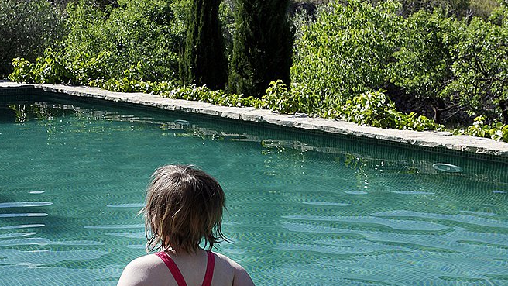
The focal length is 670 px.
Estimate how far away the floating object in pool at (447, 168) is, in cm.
745.7
